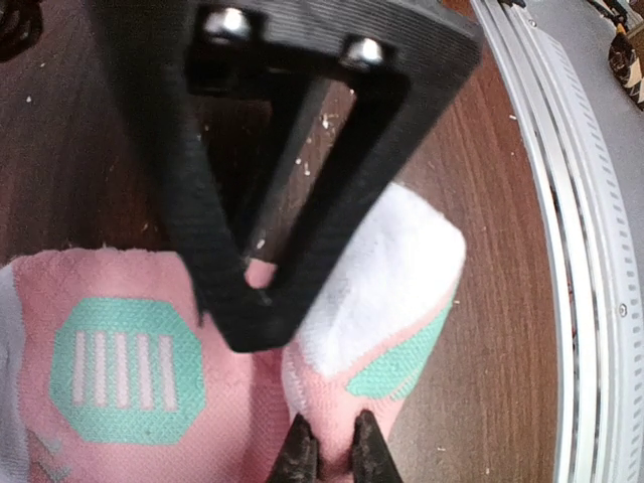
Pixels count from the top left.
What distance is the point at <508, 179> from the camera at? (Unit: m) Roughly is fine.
About 0.17 meters.

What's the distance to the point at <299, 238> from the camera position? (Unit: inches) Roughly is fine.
It's about 3 inches away.

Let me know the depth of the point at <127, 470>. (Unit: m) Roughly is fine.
0.07 meters from the camera.

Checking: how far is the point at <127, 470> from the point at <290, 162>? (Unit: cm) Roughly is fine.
Around 11 centimeters, point to point.

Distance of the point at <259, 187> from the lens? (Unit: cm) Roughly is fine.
Looks like 10 centimeters.

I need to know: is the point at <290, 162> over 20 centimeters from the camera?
No

